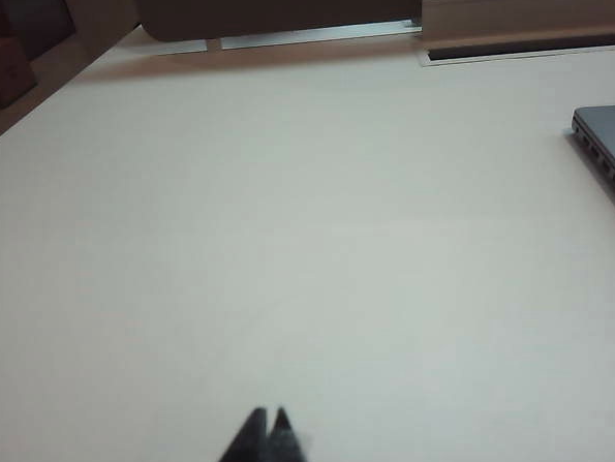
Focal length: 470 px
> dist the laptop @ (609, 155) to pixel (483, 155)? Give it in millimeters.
93mm
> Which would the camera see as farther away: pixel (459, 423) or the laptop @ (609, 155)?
the laptop @ (609, 155)
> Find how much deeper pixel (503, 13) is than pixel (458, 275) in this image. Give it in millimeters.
357mm
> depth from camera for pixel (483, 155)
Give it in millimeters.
406mm
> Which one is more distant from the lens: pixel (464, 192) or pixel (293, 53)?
pixel (293, 53)
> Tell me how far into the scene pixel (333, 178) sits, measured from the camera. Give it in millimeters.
403mm
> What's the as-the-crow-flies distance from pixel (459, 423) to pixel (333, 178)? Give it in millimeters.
236mm
